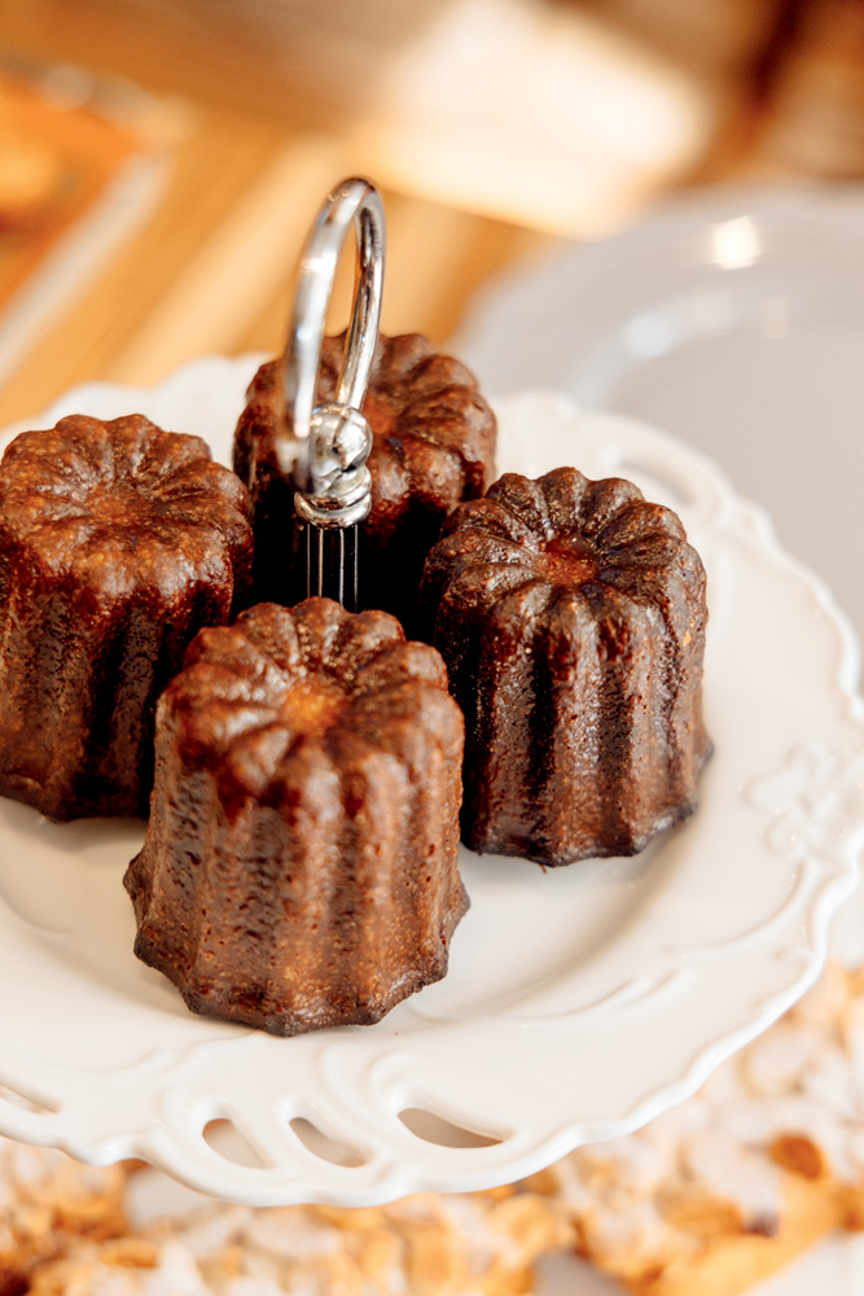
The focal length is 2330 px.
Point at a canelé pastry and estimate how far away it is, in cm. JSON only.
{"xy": [301, 821], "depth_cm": 34.7}
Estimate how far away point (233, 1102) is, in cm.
35.3
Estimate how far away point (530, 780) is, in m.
0.393
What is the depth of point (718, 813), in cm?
40.6
